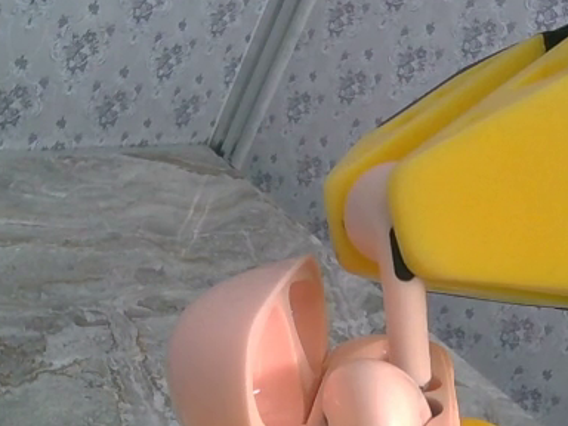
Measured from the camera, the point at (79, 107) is 67cm away.
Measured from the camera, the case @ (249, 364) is 6cm away.
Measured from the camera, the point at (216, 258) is 59cm away.
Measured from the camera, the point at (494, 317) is 67cm away.
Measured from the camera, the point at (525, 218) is 7cm away.
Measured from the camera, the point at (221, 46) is 77cm away.
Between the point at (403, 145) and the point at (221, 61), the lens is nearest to the point at (403, 145).
